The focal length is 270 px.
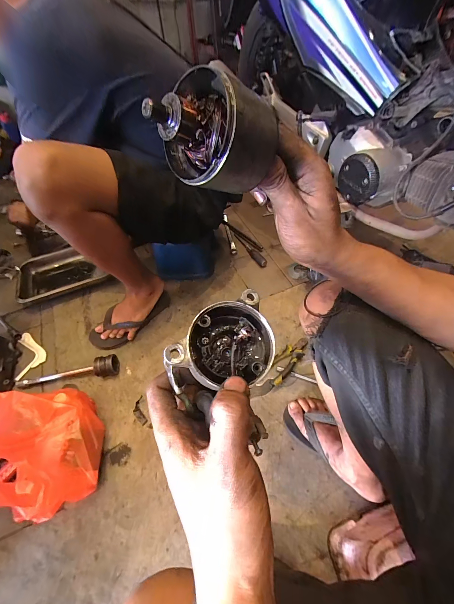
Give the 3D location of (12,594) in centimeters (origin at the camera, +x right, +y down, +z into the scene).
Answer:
(-39.6, 54.2, 49.4)

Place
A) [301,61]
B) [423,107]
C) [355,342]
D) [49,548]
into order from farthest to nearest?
[301,61] → [423,107] → [49,548] → [355,342]

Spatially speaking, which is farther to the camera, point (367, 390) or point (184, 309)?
point (184, 309)

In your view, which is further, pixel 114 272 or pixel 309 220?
pixel 114 272

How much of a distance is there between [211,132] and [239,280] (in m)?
0.771

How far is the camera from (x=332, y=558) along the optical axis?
0.502 m

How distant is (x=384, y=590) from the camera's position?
0.888ft

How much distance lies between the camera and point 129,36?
708 millimetres

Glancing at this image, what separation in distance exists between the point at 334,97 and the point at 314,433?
0.943 m

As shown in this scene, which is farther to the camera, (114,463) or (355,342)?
(114,463)

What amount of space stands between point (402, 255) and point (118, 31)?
1.101 meters

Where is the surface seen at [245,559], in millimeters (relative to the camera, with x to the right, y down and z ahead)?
(9, 132, 136)

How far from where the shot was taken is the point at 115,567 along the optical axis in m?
0.511

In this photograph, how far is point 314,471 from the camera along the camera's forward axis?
0.592 meters

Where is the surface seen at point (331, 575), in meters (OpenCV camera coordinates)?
(0.192, 0.504, 0.492)

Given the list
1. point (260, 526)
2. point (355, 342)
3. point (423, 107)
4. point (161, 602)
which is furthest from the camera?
point (423, 107)

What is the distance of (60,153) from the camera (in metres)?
0.426

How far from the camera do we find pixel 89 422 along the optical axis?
1.937 ft

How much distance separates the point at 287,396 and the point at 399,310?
46.6 centimetres

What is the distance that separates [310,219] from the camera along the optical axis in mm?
213

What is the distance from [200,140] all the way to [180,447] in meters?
0.181

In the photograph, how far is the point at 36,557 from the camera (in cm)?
52.2

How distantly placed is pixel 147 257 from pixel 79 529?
80.9 centimetres
